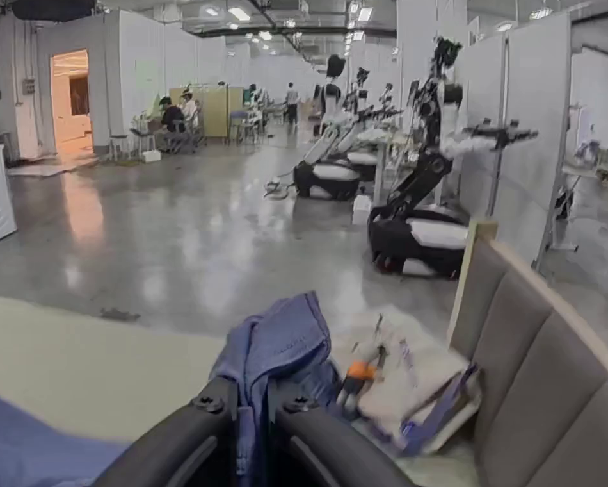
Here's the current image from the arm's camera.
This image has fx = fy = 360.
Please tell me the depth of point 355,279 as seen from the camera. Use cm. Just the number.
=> 231.7
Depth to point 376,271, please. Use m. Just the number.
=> 2.429
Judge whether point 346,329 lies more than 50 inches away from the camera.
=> no
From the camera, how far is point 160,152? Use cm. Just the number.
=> 631.0
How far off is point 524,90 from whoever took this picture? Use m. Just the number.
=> 2.246
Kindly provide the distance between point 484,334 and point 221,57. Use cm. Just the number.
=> 732.1
